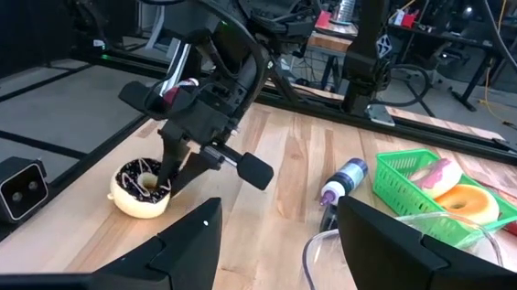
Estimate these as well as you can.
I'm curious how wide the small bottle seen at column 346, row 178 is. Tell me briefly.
1.2 inches or so.
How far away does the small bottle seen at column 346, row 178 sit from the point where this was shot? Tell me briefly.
15.7 inches from the camera.
